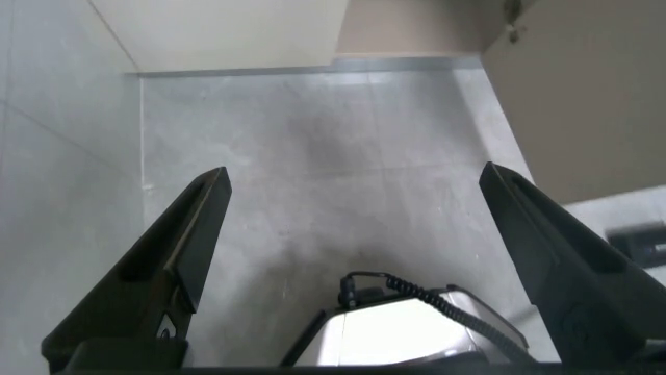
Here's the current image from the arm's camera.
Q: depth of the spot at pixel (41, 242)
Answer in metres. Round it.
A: ~0.41 m
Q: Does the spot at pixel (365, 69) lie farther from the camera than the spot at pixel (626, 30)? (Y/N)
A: Y
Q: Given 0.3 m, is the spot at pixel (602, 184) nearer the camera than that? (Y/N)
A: N
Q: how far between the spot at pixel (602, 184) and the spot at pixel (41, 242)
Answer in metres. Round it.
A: ~0.87 m
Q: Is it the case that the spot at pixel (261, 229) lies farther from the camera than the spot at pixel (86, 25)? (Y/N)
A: Y
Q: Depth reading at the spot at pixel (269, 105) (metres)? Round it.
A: ~0.81 m
